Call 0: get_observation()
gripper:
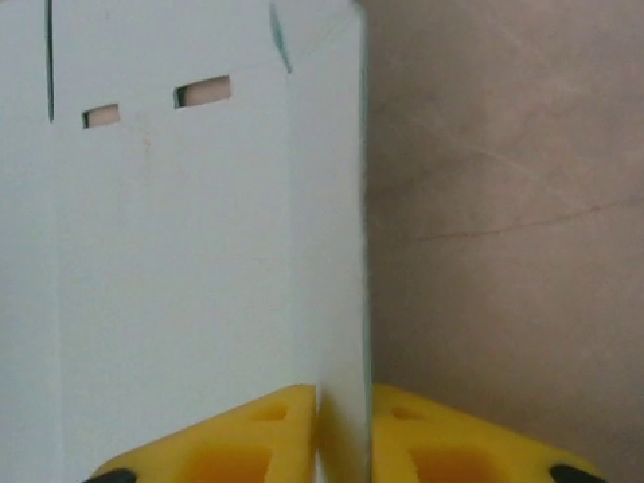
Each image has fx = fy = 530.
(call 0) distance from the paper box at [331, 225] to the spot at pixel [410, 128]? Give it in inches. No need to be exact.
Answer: Approximately 1 inch
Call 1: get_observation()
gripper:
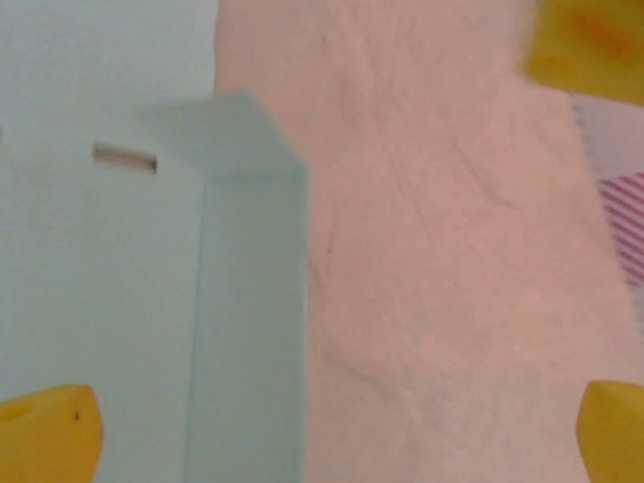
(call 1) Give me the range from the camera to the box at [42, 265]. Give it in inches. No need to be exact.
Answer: Approximately 6 inches
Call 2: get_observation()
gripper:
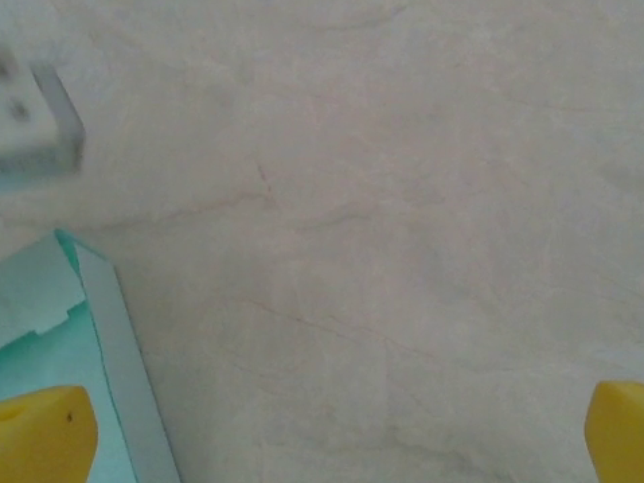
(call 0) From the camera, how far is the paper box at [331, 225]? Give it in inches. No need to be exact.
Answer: Approximately 4 inches
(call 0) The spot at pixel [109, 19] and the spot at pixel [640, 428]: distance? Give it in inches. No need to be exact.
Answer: Approximately 6 inches
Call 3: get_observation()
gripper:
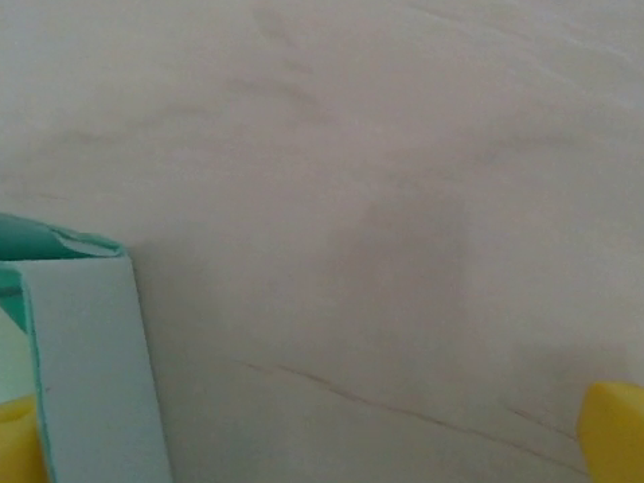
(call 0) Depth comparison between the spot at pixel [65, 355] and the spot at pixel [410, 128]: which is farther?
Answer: The spot at pixel [65, 355]
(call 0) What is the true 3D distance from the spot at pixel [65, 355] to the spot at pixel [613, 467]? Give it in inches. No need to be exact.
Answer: Approximately 6 inches
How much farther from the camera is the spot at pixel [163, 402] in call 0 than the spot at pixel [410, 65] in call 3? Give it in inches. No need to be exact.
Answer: 1 inch
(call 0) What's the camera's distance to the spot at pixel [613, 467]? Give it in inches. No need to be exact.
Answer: Approximately 3 inches
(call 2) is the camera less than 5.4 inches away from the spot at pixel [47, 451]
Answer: Yes
